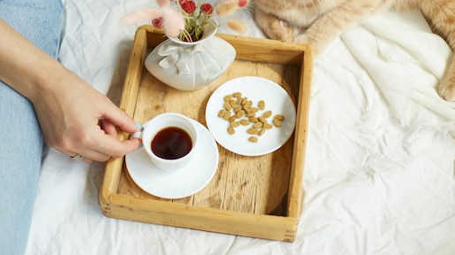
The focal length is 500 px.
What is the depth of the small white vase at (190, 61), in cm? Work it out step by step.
Opposite edges: (154, 77), (216, 28)
Actual span ≈ 18.2 cm
Span in the image = sqrt((216 - 154)^2 + (77 - 28)^2) = 79 px
Depth = focal length * actual span / span in the image = 500 * 18.2 / 79 = 115.2 cm
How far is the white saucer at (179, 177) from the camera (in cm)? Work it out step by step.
Opposite edges: (142, 190), (211, 133)
Actual span ≈ 19.5 cm
Span in the image = sqrt((211 - 142)^2 + (190 - 133)^2) = 89 px
Depth = focal length * actual span / span in the image = 500 * 19.5 / 89 = 109.6 cm
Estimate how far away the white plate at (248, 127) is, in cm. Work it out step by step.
Opposite edges: (205, 116), (296, 116)
Actual span ≈ 21.8 cm
Span in the image = 296 - 205 = 91 px
Depth = focal length * actual span / span in the image = 500 * 21.8 / 91 = 119.8 cm
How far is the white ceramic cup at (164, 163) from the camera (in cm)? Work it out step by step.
Opposite edges: (169, 112), (169, 170)
Actual span ≈ 12.6 cm
Span in the image = 170 - 112 = 58 px
Depth = focal length * actual span / span in the image = 500 * 12.6 / 58 = 108.6 cm
